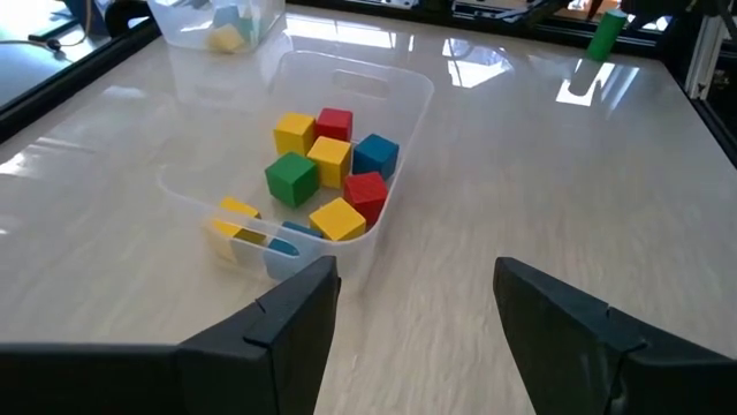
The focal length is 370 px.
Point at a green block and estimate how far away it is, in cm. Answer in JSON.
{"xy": [293, 180], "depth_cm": 28.6}
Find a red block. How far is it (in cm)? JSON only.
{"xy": [364, 188], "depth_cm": 28.4}
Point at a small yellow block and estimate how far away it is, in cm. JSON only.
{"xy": [336, 219], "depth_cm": 26.2}
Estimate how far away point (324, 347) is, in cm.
9.2
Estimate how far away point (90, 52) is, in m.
0.452
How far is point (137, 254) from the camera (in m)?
0.274
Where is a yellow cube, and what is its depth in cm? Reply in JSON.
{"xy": [328, 153], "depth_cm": 30.9}
